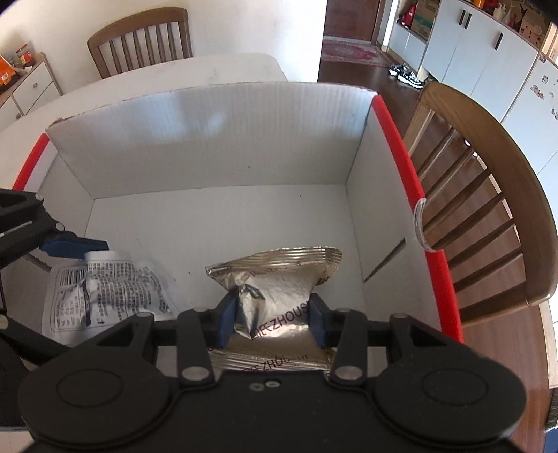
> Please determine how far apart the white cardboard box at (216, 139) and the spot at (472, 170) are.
approx. 1.628 metres
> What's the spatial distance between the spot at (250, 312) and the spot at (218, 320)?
approx. 0.035 metres
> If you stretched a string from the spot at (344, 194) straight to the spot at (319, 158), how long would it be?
approx. 0.046 metres
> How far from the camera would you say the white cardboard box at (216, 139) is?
approx. 0.187 metres
